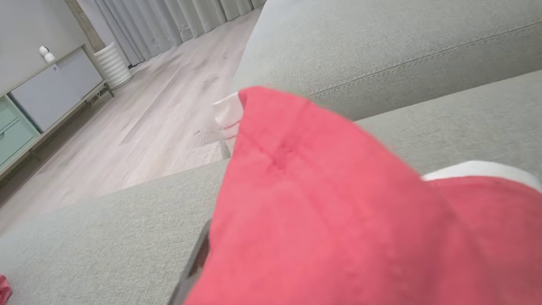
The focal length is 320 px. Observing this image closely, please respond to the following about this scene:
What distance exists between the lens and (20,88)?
2046 millimetres

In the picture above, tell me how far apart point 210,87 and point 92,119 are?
1273 mm

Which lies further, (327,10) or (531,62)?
(327,10)

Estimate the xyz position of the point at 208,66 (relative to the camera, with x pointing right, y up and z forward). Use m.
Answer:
(-0.451, 0.605, 2.368)

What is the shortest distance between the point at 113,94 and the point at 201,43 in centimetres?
97.2

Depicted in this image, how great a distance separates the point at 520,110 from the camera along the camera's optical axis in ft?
0.79

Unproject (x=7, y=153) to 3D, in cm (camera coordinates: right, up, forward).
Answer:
(-166.5, 1.3, 184.4)

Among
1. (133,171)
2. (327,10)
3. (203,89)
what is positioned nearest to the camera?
(327,10)

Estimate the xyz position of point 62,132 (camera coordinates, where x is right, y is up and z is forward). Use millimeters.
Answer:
(-1827, 193, 2657)

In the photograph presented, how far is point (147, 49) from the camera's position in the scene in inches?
151.40

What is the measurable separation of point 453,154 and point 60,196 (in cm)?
173.6

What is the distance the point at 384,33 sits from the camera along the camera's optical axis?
20.39 inches

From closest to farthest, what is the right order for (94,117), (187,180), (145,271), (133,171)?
(145,271)
(187,180)
(133,171)
(94,117)

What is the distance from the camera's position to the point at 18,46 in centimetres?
250.6

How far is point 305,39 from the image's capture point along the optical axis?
617 mm

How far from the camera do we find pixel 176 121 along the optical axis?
168.7 centimetres

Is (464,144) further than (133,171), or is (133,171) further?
(133,171)

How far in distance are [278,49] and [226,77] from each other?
1.39 m

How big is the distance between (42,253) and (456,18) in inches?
23.34

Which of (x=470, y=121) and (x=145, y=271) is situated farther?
(x=470, y=121)

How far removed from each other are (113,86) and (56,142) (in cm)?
96.3

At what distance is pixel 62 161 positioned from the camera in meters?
1.97

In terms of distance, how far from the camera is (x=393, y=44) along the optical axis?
1.620 feet
